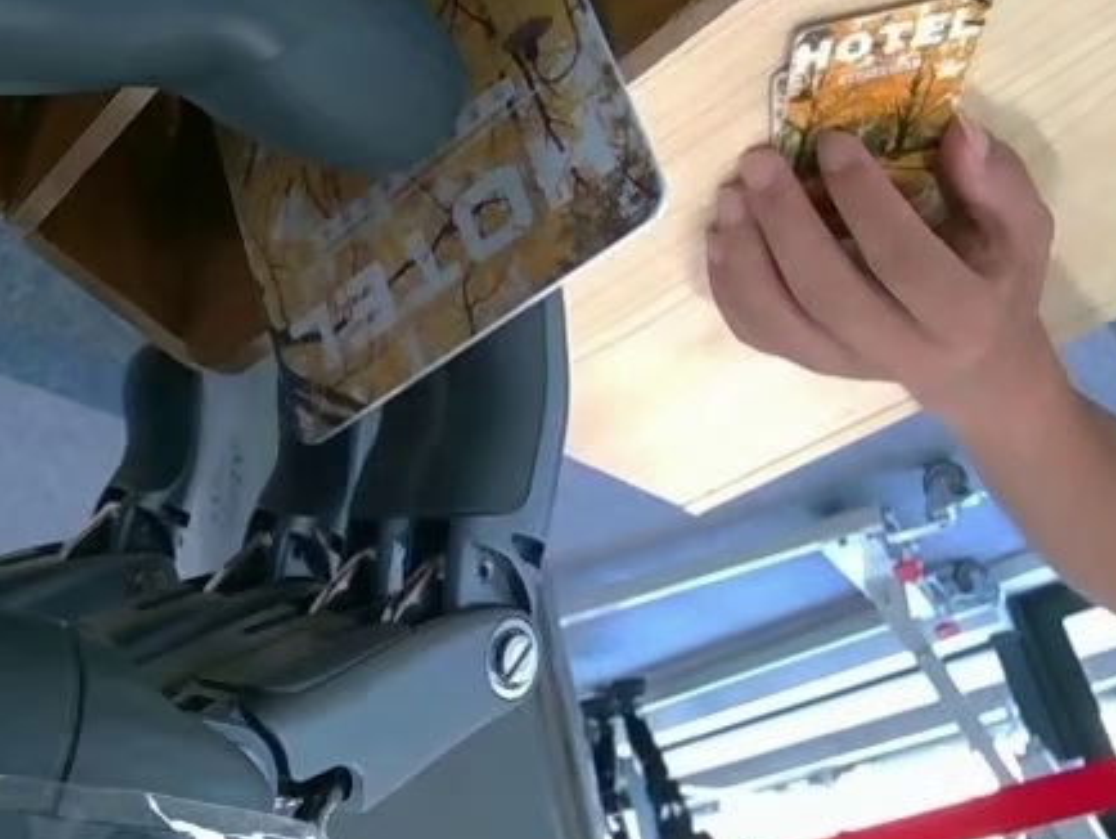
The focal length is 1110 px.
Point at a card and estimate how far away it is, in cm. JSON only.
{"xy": [873, 75], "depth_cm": 31.1}
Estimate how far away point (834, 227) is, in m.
0.344
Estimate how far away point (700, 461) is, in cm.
50.5
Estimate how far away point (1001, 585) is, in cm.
277.9
